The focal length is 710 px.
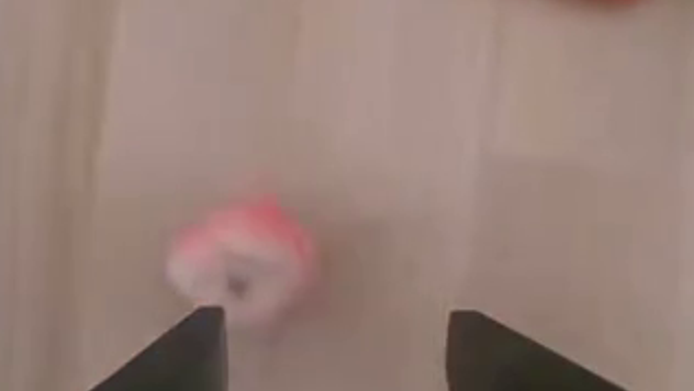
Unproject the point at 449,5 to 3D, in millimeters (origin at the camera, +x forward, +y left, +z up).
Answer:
(181, -25, 47)

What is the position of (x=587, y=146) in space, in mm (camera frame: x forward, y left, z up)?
(177, -57, 12)

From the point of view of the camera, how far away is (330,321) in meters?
0.172

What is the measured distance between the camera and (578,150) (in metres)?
0.177

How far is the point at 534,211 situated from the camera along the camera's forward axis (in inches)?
6.92

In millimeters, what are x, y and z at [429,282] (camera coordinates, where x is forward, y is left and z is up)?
(174, -20, -21)

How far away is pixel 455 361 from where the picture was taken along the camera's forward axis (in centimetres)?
10.4

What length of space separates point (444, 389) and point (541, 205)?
0.050 m

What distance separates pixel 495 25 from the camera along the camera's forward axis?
18.0 cm

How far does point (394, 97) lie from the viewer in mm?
179

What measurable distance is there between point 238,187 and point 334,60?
0.040 metres

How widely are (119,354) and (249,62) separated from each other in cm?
8.0

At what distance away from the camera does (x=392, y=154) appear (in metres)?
0.177

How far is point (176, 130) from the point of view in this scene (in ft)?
0.584

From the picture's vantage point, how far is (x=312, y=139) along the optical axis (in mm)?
178

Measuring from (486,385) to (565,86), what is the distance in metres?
0.106

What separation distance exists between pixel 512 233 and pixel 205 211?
0.075 meters

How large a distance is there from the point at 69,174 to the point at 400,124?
0.279ft
